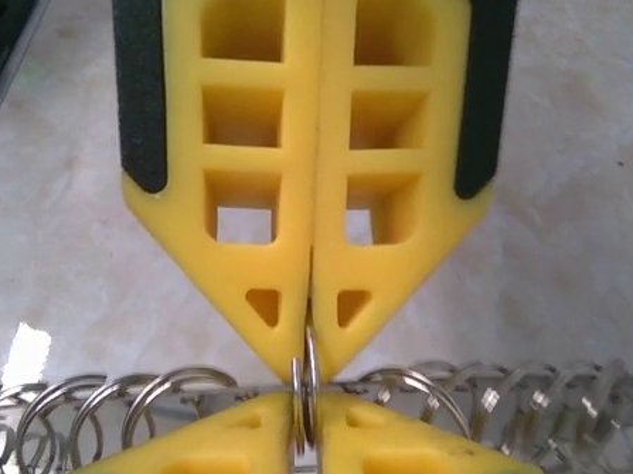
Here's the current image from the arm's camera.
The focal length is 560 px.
<question>What's the depth to the surface at (241, 444) (centimeters)?</question>
<answer>7.4</answer>
<question>Estimate depth: the surface at (9, 203). I need it in centimeters.</question>
<answer>33.1</answer>
<question>Tell me the distance between the surface at (375, 460) and the surface at (181, 187). I need it in centimeters.</question>
<answer>4.3</answer>
<question>If you measured from the camera, would the surface at (375, 460) or the surface at (54, 340) be closer?</question>
<answer>surface at (375, 460)</answer>
<question>Tell me how far into the scene the surface at (279, 278) sits, measured from the camera. I need it in centimeters.</question>
<answer>7.8</answer>
<question>Looking at this photo, what's the depth of the surface at (245, 24) (centimeters)?</question>
<answer>7.5</answer>
<question>Now find how far the surface at (54, 340) is from the surface at (241, 444). I need it in centimeters.</question>
<answer>25.4</answer>
<question>So how far away from us is the surface at (181, 187) in this picture (centimeters)?</question>
<answer>7.3</answer>
